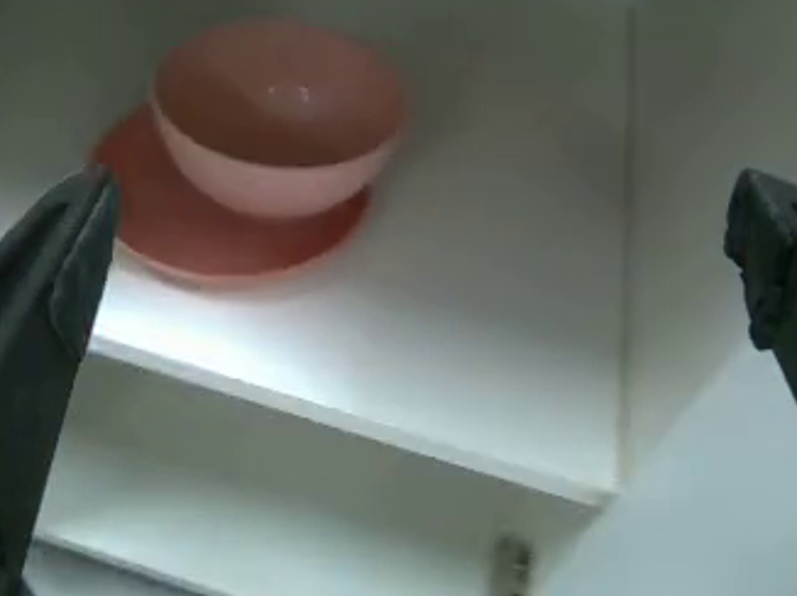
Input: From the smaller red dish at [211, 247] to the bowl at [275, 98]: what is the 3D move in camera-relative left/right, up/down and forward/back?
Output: 26 millimeters to the right; 91 millimeters up; 66 millimeters forward
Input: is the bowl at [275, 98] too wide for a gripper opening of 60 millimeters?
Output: yes
